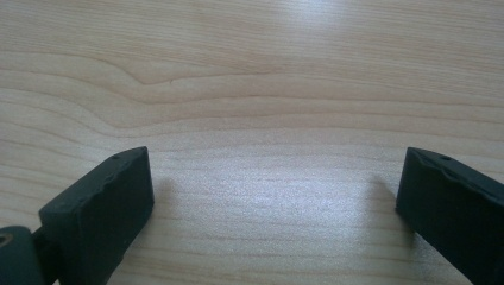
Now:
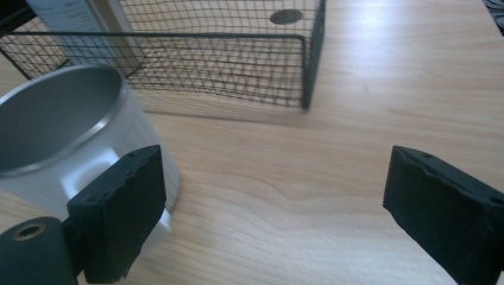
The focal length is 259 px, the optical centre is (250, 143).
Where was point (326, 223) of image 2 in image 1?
[194, 114]
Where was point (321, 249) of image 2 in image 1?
[181, 151]
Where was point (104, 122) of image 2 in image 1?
out of view
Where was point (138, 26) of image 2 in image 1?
out of view
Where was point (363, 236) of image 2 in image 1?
[247, 128]
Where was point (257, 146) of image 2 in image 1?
[105, 13]
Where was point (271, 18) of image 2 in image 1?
out of view
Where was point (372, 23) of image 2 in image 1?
out of view
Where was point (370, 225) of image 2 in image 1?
[260, 111]
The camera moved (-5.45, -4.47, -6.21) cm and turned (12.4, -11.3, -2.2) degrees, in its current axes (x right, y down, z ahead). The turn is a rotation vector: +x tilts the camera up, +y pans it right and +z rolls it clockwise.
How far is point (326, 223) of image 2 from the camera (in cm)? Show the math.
Same point in image 1: (194, 114)
Lens distortion: small
Without the rotation = (194, 114) rotated by (-12.4, 11.3, 2.2) degrees = (246, 169)
Parallax in x = 246 - 326 = -80 px
Pixels from centre = 246 - 250 = -4 px
Depth = (focal length · move right - pixels from centre · move ahead) / parallax = (259 · (-5.45) - (-4) · (-6.21)) / (-80) = (-1411.55 - 24.84) / (-80) = -1436.39 / (-80) = 18.0 cm
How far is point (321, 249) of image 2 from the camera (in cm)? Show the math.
Same point in image 1: (181, 151)
Lens distortion: small
Without the rotation = (181, 151) rotated by (-12.4, 11.3, 2.2) degrees = (231, 206)
Parallax in x = 231 - 321 = -90 px
Pixels from centre = 231 - 250 = -19 px
Depth = (focal length · move right - pixels from centre · move ahead) / parallax = (259 · (-5.45) - (-19) · (-6.21)) / (-90) = (-1411.55 - 117.99) / (-90) = -1529.54 / (-90) = 17.0 cm
